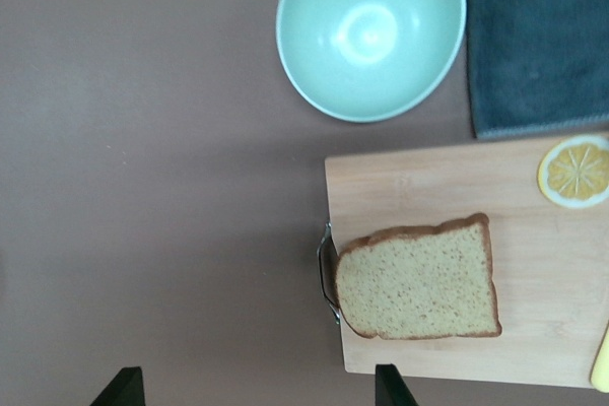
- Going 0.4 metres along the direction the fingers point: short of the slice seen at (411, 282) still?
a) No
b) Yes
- a)
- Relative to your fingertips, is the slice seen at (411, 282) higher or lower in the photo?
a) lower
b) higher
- b)
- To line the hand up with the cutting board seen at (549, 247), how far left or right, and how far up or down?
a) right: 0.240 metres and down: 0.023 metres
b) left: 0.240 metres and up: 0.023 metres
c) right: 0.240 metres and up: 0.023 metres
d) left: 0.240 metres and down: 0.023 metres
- c)
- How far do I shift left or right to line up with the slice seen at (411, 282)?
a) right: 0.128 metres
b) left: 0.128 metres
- a)
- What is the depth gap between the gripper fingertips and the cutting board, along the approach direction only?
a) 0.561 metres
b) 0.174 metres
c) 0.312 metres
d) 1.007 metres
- b)
